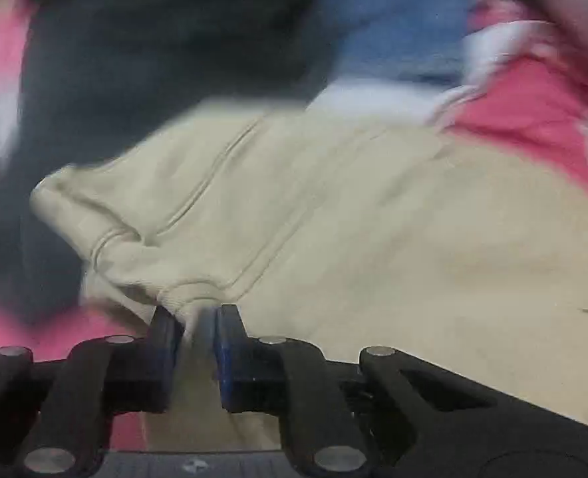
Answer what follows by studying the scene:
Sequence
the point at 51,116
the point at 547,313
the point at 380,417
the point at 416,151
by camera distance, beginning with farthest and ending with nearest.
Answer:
1. the point at 51,116
2. the point at 416,151
3. the point at 547,313
4. the point at 380,417

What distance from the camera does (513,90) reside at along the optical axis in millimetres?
278

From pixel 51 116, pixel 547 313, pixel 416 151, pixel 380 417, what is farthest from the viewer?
pixel 51 116

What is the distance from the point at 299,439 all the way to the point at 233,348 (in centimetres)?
3.9

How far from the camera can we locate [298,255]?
18.0 cm

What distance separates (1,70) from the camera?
15.47 inches

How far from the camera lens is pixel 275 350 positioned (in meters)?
0.095

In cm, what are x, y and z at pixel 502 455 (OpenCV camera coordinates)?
(3.0, 3.0, 5.9)

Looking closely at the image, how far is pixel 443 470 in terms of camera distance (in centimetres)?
5.7

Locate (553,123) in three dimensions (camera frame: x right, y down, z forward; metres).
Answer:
(0.159, -0.064, 0.260)

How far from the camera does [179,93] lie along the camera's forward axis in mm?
249

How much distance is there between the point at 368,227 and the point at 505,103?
6.06 inches

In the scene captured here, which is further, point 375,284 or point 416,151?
point 416,151

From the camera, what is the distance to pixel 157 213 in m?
0.173

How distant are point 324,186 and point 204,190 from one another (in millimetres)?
48

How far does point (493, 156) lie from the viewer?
8.71 inches

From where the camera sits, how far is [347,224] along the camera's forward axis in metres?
0.187

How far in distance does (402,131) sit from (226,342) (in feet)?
0.494

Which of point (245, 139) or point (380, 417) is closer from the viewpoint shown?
point (380, 417)

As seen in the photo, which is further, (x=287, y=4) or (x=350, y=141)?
(x=287, y=4)

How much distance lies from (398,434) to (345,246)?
0.116 metres

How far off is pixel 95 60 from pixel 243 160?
5.08 inches

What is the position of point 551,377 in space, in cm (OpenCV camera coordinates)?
(9.7, 5.2, 16.0)
